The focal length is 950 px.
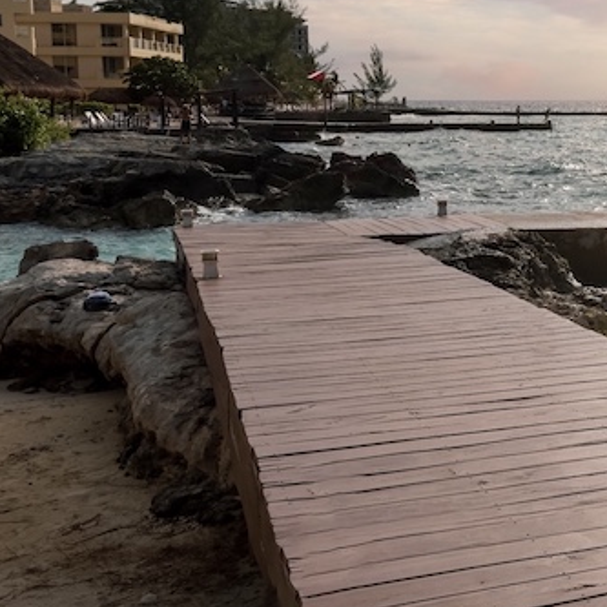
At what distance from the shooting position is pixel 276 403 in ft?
15.0

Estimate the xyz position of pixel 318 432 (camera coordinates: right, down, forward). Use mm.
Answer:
(61, 539, 4161)

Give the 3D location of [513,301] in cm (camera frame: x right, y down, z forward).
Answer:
(152, -3, 695)

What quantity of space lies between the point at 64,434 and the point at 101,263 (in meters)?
3.64

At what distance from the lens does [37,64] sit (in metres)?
45.0

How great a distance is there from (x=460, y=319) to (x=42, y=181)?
18.3 meters

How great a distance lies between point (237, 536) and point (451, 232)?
20.6ft

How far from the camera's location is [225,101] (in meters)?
57.6

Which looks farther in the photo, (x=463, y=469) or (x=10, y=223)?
(x=10, y=223)

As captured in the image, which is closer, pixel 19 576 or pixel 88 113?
pixel 19 576

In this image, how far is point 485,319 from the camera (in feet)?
20.9

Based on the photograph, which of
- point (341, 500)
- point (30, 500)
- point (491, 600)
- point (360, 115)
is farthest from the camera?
point (360, 115)

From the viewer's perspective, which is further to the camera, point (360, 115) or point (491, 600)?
point (360, 115)

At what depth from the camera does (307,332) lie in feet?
19.8

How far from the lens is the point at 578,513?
338 centimetres

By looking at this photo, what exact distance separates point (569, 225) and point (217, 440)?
7429 mm

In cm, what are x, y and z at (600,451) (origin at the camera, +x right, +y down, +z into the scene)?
(120, 58, 397)

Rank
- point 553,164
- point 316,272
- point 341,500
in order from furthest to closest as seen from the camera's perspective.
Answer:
point 553,164, point 316,272, point 341,500

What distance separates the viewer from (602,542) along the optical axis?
10.4ft

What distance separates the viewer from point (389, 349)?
18.5ft

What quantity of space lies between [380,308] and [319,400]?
7.34 ft

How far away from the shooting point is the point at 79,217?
2132 centimetres

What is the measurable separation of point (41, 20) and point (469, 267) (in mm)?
53175
